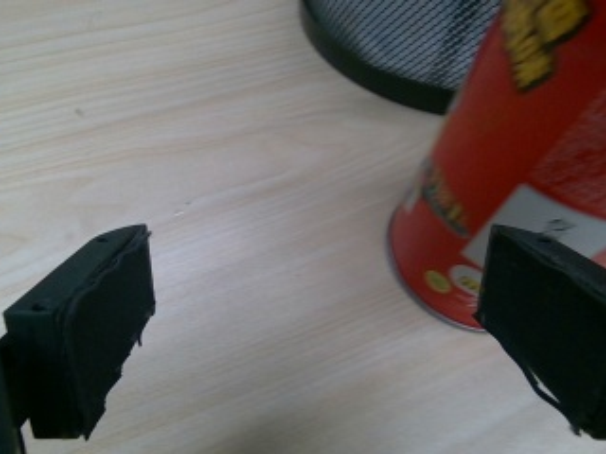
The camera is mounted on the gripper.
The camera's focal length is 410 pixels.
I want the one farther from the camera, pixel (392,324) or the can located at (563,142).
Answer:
Pixel (392,324)
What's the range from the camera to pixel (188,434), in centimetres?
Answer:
About 13.7 centimetres
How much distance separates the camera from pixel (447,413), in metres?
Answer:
About 0.147 metres
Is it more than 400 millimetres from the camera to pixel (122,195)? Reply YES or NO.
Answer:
NO
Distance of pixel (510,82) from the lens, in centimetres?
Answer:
About 9.8 centimetres
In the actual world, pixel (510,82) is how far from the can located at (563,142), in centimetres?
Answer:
About 1.8 centimetres
